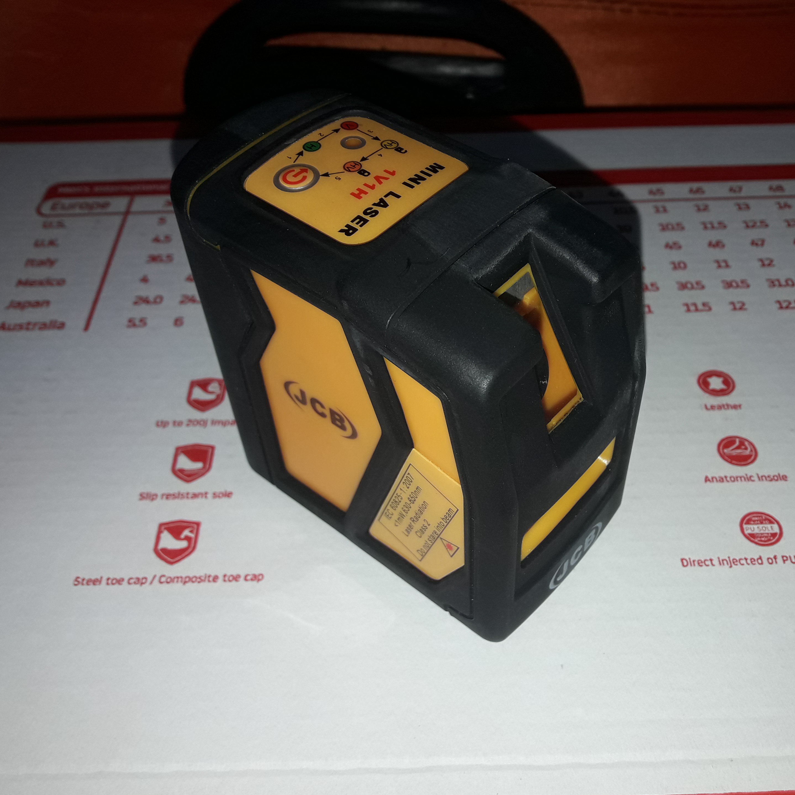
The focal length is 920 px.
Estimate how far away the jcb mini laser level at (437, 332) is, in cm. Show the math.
Edges: (178, 167), (623, 494)
Actual size ≈ 13.0 cm
Apparent size = √((623 − 178)² + (494 − 167)²) = 552 px
Distance = focal length × actual size ÷ apparent size = 920 × 13.0 ÷ 552 = 21.7 cm
